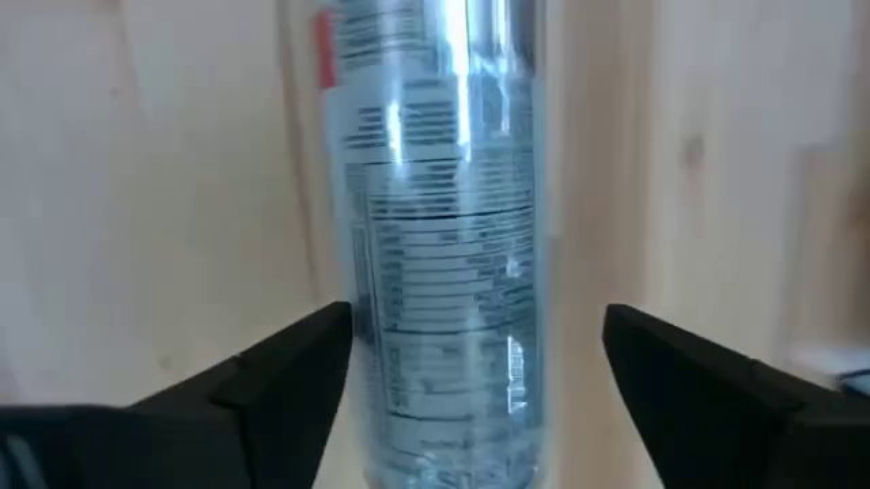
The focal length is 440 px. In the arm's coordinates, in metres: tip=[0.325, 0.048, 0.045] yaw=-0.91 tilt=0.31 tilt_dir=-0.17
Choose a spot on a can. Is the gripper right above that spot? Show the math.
Can: pixel (434, 245)
Spot straight below the gripper: (482, 322)
Error right in the image: about -0.015 m
Error up in the image: about 0.022 m
Image right, in the arm's axes = (cos(yaw), sin(yaw)) = (cos(-0.91), sin(-0.91)) = (0.614, -0.790)
Image up, in the arm's axes = (-sin(yaw), cos(yaw)) = (0.790, 0.614)
Move = error right * image right + error up * image up = -0.015 * (0.614, -0.790) + 0.022 * (0.790, 0.614) = (0.008, 0.025) m
Target = tip + move = (0.325, 0.048) + (0.008, 0.025) = (0.333, 0.073) m
Length of the move = sqrt(0.008^2 + 0.025^2) = 0.026 m
Lined up (within 0.02 m)? 0.026 >= 0.02, so no
